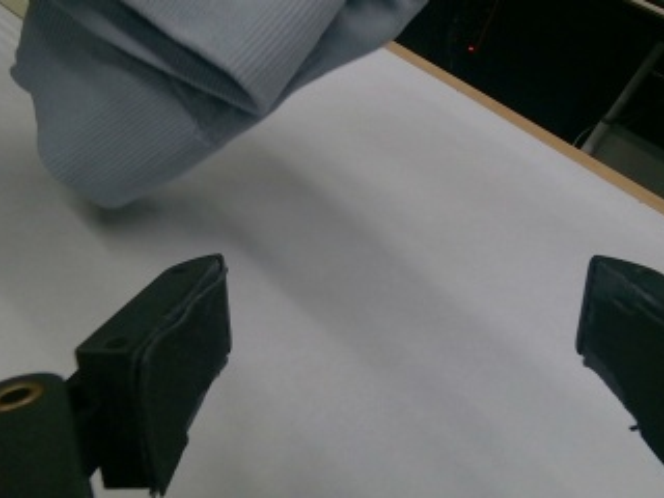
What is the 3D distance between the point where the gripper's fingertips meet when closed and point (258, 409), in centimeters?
8.1

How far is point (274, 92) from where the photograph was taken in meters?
0.156

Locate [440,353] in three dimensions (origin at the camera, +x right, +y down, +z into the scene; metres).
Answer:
(0.049, 0.047, 0.197)

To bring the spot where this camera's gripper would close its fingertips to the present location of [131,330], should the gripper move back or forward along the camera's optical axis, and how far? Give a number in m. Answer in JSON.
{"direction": "back", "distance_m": 0.041}

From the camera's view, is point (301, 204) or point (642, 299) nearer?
point (642, 299)

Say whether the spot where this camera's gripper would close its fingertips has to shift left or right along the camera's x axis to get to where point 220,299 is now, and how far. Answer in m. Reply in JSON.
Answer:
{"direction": "left", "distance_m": 0.039}

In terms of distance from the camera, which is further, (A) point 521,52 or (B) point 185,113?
(A) point 521,52

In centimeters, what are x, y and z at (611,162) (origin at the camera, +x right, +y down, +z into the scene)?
(101.6, -31.4, 156.5)

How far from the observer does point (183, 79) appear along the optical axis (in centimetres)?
15.6

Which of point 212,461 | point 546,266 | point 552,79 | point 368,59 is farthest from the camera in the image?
point 552,79

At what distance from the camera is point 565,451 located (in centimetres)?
17.6

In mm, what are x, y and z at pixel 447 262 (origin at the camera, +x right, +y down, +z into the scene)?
(64, 7, 245)

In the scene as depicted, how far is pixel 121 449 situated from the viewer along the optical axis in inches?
2.69

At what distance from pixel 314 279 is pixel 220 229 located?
2.02 inches

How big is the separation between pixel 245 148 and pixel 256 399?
162 millimetres

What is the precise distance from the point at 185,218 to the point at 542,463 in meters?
0.186

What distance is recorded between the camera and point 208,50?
144 mm

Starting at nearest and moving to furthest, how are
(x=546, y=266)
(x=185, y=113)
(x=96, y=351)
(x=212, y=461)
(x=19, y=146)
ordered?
(x=96, y=351), (x=212, y=461), (x=185, y=113), (x=19, y=146), (x=546, y=266)

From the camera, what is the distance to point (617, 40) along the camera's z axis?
1462mm

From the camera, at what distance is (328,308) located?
20.1 cm

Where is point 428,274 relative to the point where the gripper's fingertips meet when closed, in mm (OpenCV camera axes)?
(34, 7, 122)

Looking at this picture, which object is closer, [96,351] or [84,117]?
[96,351]

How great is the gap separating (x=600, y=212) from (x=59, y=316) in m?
0.358

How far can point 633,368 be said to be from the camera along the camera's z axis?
0.257ft

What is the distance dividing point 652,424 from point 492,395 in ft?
0.389

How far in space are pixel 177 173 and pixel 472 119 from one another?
308 millimetres

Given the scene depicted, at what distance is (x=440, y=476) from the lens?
157mm
